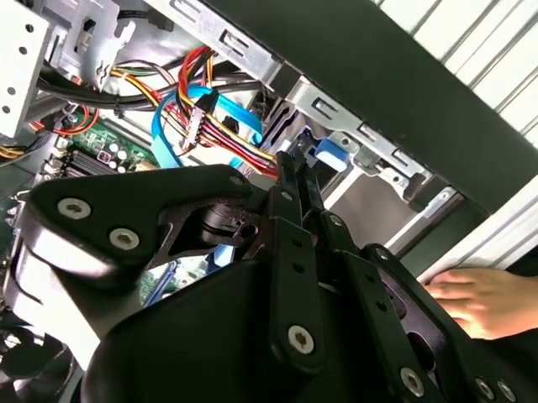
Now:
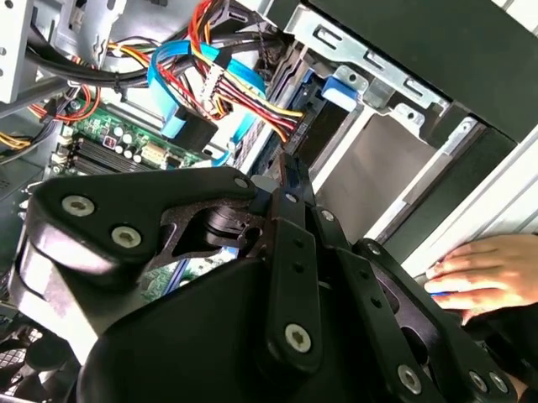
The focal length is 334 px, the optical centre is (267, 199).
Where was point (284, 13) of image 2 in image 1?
[286, 85]
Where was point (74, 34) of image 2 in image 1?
[79, 56]
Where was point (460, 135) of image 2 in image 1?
[439, 202]
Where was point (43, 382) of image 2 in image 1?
[17, 390]
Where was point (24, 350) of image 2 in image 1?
[1, 356]
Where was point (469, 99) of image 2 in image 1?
[450, 174]
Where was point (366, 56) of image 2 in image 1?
[359, 128]
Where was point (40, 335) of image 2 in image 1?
[18, 341]
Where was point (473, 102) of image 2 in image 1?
[453, 177]
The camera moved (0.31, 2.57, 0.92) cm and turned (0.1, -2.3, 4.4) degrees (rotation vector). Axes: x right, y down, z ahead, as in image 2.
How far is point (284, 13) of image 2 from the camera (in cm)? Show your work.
Match in image 1: (286, 85)
Lens distortion: small
Without the rotation = (286, 85) rotated by (-0.1, 2.3, -4.4) degrees = (291, 84)
Shift in y = 84 - 13 = 71 px
Pixels from centre = 84 - 199 = -115 px
Depth = (focal length * move down - pixels from centre * move ahead) / shift = (334 * 2.57 - (-115) * 0.92) / 71 = (858.38 - (-105.8)) / 71 = 964.18 / 71 = 13.6 cm
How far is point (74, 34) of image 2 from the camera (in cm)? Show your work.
Match in image 1: (79, 56)
Lens distortion: small
Without the rotation = (79, 56) rotated by (-0.1, 2.3, -4.4) degrees = (86, 74)
Shift in y = 74 - 34 = 40 px
Pixels from centre = 74 - 199 = -125 px
Depth = (focal length * move down - pixels from centre * move ahead) / shift = (334 * 2.57 - (-125) * 0.92) / 40 = (858.38 - (-115)) / 40 = 973.38 / 40 = 24.3 cm
